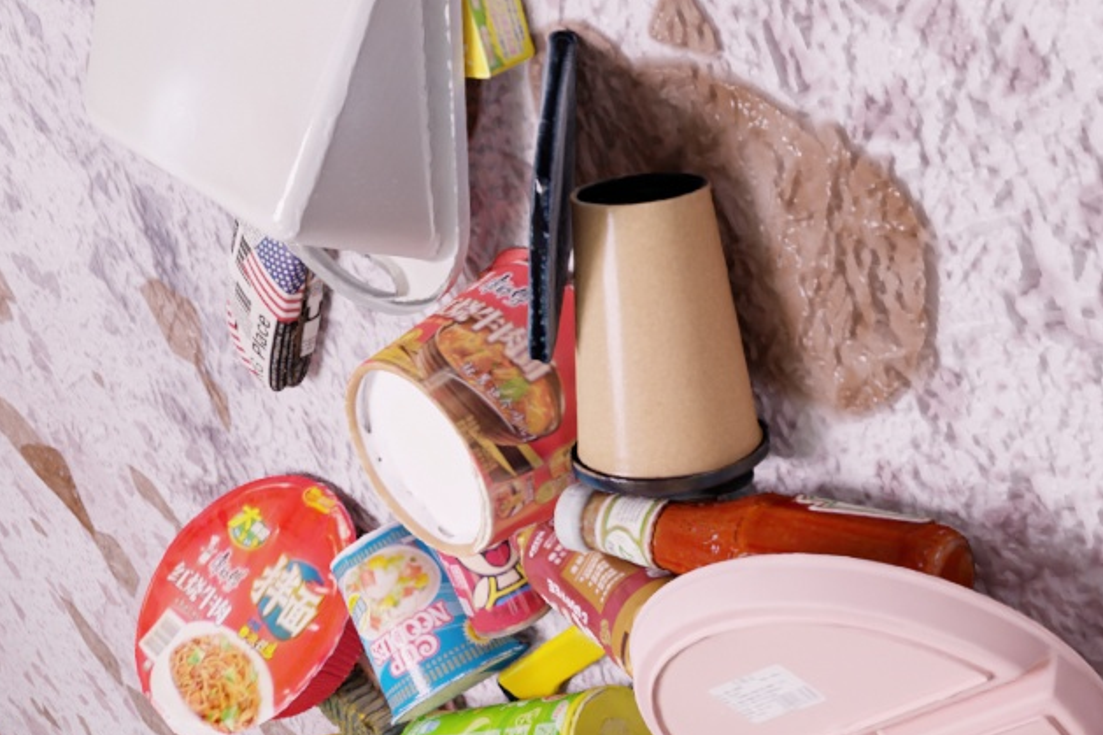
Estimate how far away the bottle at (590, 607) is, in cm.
84.4
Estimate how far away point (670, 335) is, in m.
0.673
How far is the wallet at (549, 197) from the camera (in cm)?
70.5
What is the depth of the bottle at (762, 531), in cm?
74.0
